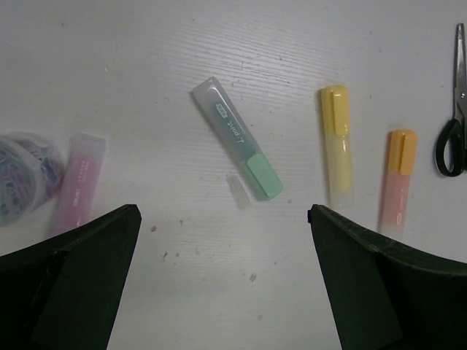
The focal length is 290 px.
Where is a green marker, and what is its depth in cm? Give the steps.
Location: (209, 95)
Edge pixels: (202, 83), (274, 196)
Size in pixels = √((274 - 202)² + (196 - 83)²) = 134 px
Real size ≈ 11.6 cm
Distance from the camera = focal length · real size / size in pixels = 290 · 11.6 / 134 = 25.1 cm
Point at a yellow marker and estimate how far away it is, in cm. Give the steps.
Location: (334, 96)
Edge pixels: (334, 86), (343, 207)
Size in pixels = √((343 - 334)² + (207 - 86)²) = 121 px
Real size ≈ 11.5 cm
Distance from the camera = focal length · real size / size in pixels = 290 · 11.5 / 121 = 27.6 cm
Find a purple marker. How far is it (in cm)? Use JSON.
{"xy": [88, 149], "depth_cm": 22.1}
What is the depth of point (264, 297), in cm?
28.7
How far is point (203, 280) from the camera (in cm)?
26.8
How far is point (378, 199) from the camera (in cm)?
29.9
